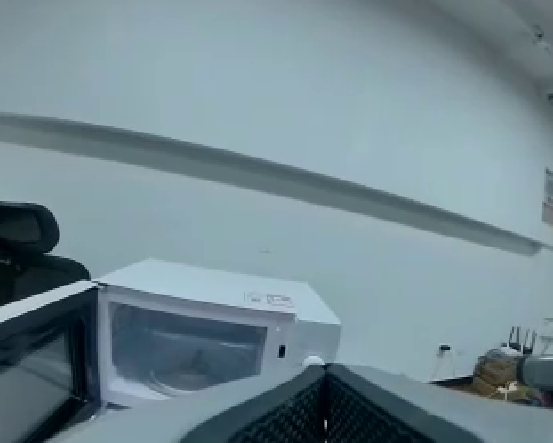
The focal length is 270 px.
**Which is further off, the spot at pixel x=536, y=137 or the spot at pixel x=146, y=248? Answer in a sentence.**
That's the spot at pixel x=536, y=137.

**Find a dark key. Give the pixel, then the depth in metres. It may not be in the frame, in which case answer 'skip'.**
skip

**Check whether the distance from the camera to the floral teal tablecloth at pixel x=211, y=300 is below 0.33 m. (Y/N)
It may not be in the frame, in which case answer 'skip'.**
skip

